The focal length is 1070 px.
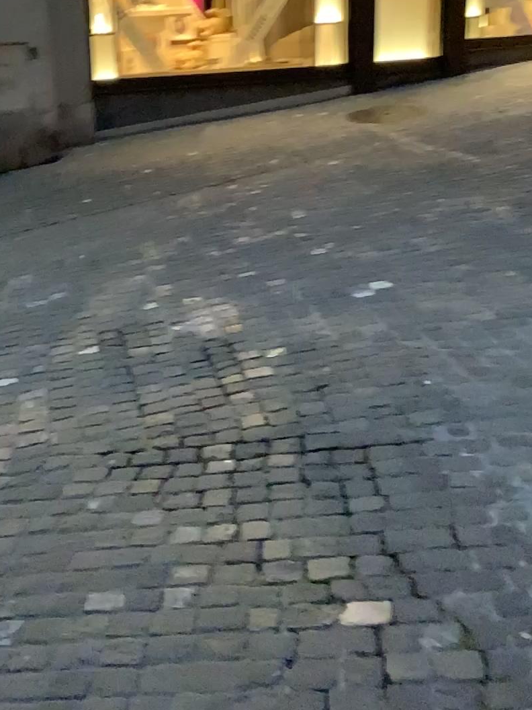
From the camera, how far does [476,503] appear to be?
2827mm

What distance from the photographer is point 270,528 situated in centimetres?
282

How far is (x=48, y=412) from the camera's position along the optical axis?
3.77 metres

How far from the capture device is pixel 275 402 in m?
3.64

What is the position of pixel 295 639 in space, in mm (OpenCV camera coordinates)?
(61, 600, 2333)

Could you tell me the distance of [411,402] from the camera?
3501 mm

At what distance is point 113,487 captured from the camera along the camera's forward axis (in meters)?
3.14

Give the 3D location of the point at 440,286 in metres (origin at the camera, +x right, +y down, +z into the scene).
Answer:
(0.75, -0.29, 4.56)

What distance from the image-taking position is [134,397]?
3815 millimetres

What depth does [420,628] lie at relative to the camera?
2322 mm

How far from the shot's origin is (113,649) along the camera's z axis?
2.35m

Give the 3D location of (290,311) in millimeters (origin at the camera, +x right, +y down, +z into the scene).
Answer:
(102, -184, 4517)
